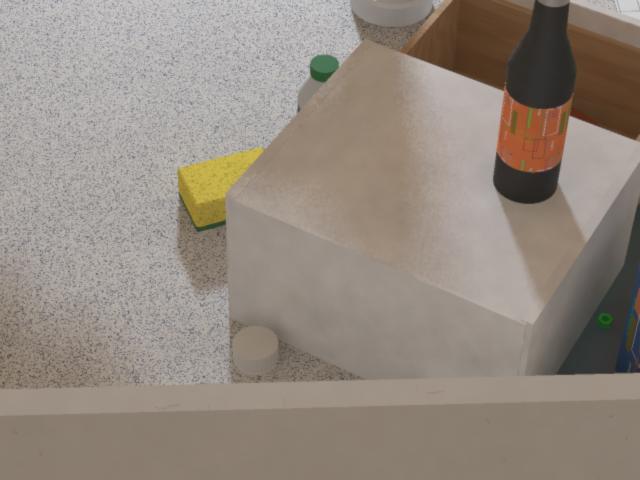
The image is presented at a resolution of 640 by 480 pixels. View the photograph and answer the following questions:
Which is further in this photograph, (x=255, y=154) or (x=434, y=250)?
(x=255, y=154)

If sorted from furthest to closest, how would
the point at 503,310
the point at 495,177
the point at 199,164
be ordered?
the point at 199,164, the point at 495,177, the point at 503,310

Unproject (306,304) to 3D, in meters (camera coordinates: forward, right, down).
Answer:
(1.545, -0.013, 0.061)

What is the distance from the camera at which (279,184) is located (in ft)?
4.982

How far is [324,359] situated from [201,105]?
39.7cm

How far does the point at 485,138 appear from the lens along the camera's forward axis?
61.75 inches

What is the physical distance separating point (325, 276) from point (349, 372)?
122 millimetres

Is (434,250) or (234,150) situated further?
(234,150)

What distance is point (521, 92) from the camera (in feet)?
4.659

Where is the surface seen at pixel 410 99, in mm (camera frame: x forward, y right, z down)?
(1606, 88, -137)

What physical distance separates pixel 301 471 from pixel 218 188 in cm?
71.5

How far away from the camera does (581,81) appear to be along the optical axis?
179.0 cm

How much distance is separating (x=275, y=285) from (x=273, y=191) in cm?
9.6

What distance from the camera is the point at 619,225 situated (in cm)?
158.1

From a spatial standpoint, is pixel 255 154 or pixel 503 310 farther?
pixel 255 154

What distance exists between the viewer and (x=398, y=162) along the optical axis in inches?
60.73

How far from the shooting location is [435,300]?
1444mm

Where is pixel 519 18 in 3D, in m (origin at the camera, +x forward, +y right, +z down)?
(1.780, 0.216, -0.240)

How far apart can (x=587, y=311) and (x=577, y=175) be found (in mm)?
148

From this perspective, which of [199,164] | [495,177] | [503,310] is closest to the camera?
[503,310]

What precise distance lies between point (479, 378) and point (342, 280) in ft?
1.687

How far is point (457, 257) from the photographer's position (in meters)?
1.458

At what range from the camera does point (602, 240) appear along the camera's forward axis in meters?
1.535
